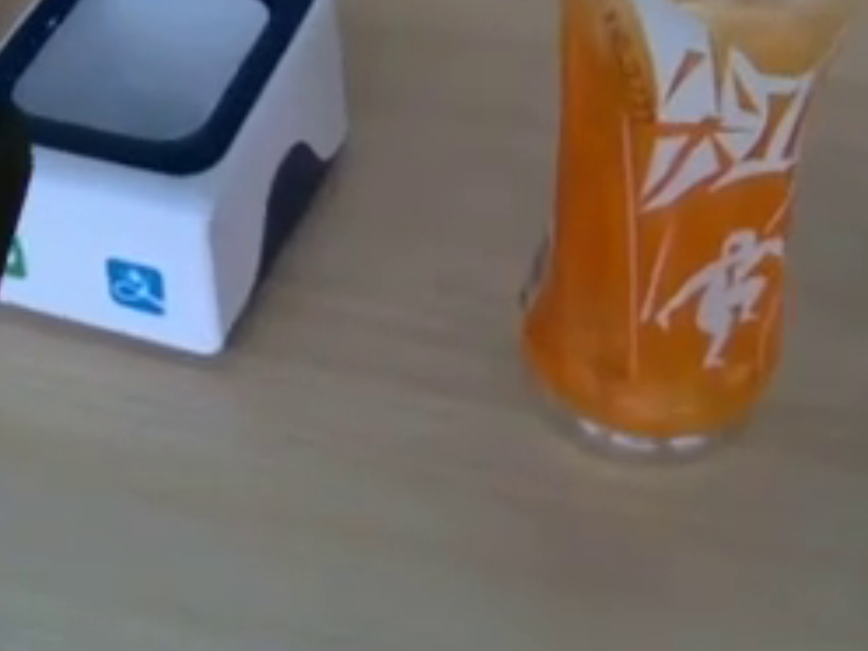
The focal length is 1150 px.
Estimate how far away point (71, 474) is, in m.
0.33
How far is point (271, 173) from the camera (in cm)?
34.9
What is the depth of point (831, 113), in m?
0.44
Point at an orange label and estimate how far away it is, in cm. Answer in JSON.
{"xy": [652, 313], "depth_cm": 26.8}
